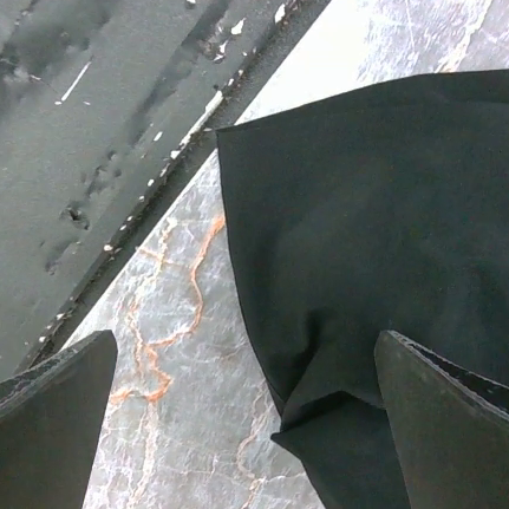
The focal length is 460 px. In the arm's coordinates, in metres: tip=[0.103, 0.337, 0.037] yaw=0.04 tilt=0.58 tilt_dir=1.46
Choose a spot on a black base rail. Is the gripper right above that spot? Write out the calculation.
Black base rail: pixel (18, 171)
Going straight down, the gripper lands at: (238, 314)
Gap right in the picture: about -0.072 m
Gap up in the picture: about 0.053 m
Picture right, in the arm's axes = (cos(yaw), sin(yaw)) = (cos(0.04), sin(0.04)) = (0.999, 0.040)
Picture up, in the arm's axes = (-sin(yaw), cos(yaw)) = (-0.040, 0.999)
Move = gap right * picture right + gap up * picture up = -0.072 * (0.999, 0.040) + 0.053 * (-0.040, 0.999) = (-0.074, 0.050) m
Goal = tip + move = (0.103, 0.337) + (-0.074, 0.050) = (0.029, 0.387) m
Length of the move = sqrt((-0.074)^2 + 0.050^2) = 0.089 m
Lined up (within 0.02 m)? 0.089 >= 0.02, so no
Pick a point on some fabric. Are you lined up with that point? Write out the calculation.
Fabric: pixel (430, 207)
Going straight down, the gripper lands at: (238, 314)
Gap right in the picture: about 0.068 m
Gap up in the picture: about 0.039 m
Picture right, in the arm's axes = (cos(yaw), sin(yaw)) = (cos(0.04), sin(0.04)) = (0.999, 0.040)
Picture up, in the arm's axes = (-sin(yaw), cos(yaw)) = (-0.040, 0.999)
Move = gap right * picture right + gap up * picture up = 0.068 * (0.999, 0.040) + 0.039 * (-0.040, 0.999) = (0.066, 0.042) m
Goal = tip + move = (0.103, 0.337) + (0.066, 0.042) = (0.169, 0.379) m
Length of the move = sqrt(0.066^2 + 0.042^2) = 0.078 m
Lined up (within 0.02 m)? 0.078 >= 0.02, so no
